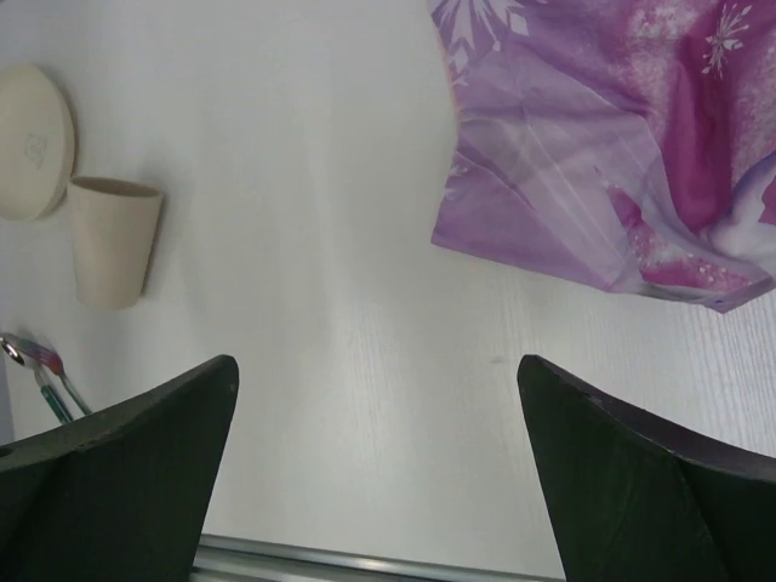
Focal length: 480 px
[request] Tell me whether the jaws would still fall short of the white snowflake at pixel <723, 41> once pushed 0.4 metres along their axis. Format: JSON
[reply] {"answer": false}
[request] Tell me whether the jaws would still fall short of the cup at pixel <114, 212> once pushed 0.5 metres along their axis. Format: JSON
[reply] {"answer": false}
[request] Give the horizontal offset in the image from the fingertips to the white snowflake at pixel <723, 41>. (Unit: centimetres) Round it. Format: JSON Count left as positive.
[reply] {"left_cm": -21}
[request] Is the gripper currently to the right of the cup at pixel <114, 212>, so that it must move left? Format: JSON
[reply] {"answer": true}
